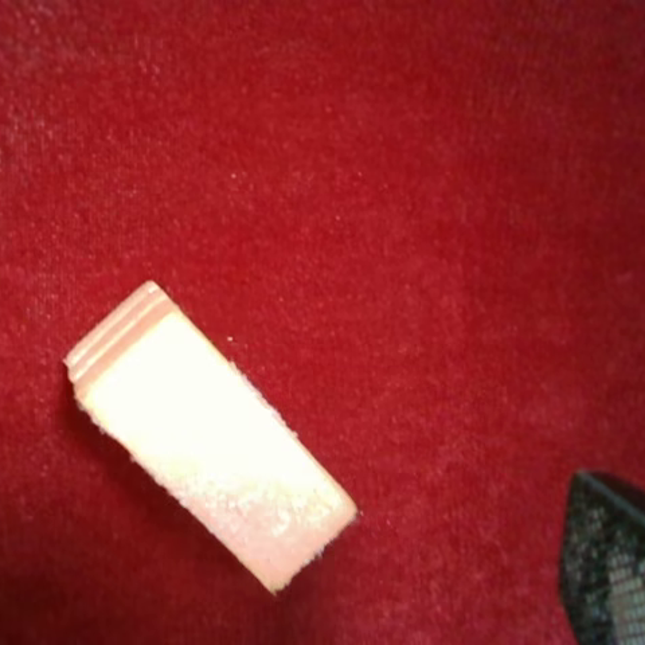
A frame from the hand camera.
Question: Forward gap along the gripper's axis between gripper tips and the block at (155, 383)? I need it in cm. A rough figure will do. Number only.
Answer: 4

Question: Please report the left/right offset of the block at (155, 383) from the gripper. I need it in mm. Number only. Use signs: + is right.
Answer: -22

